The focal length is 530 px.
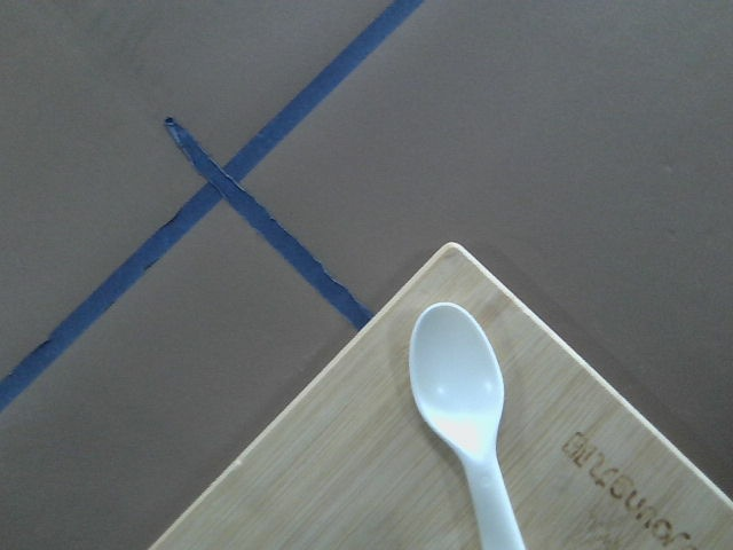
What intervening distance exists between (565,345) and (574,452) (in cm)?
4.1

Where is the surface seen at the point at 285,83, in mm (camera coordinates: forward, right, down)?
(244, -37, -89)

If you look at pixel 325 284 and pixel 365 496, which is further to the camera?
pixel 325 284

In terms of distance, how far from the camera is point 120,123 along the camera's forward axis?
9.60 inches

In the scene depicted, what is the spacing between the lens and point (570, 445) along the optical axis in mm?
209

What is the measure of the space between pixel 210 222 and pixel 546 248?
0.149 metres

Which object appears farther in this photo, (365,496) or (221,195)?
(221,195)

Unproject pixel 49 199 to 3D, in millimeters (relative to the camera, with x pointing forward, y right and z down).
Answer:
(241, -144, -35)

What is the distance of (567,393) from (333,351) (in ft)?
0.316

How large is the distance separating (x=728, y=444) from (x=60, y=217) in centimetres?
30.5

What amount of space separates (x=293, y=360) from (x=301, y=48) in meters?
0.142

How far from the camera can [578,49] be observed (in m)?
0.243

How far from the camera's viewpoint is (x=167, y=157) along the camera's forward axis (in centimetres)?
24.1

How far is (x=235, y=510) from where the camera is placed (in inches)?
8.28

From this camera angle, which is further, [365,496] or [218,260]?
[218,260]

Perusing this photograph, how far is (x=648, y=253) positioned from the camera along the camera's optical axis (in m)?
0.231

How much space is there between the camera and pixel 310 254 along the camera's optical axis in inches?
9.19

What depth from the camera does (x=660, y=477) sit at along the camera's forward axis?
20.7cm

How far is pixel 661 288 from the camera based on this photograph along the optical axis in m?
0.230

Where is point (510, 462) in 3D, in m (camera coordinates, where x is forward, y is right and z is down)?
(0.208, 0.056, 0.072)

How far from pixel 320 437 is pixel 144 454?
0.078 m
